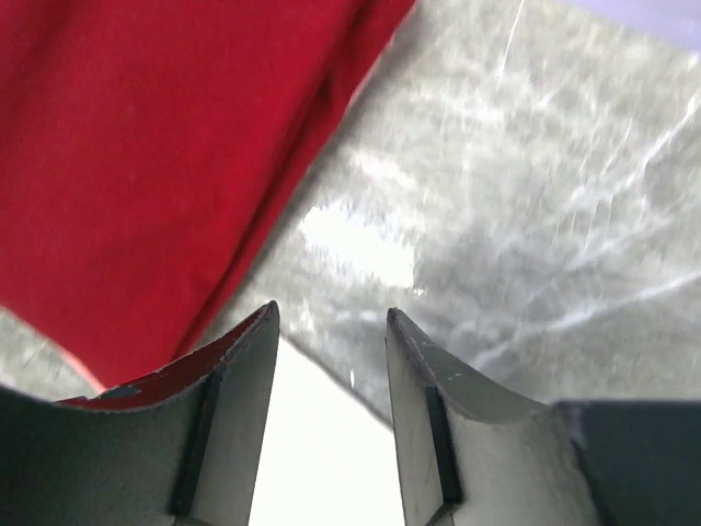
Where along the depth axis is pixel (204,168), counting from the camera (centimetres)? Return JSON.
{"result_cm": 17.6}

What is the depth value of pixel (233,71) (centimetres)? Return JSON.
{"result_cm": 16.5}

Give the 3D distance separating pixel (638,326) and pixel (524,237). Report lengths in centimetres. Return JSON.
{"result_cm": 5.8}

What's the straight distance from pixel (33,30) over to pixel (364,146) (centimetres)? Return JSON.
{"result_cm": 14.4}

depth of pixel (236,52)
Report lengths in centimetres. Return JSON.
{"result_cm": 16.4}

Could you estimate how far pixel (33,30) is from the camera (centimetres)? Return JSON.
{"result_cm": 17.3}

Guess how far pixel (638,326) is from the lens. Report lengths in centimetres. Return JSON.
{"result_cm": 17.6}

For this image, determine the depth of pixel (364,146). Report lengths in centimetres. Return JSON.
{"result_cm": 20.1}

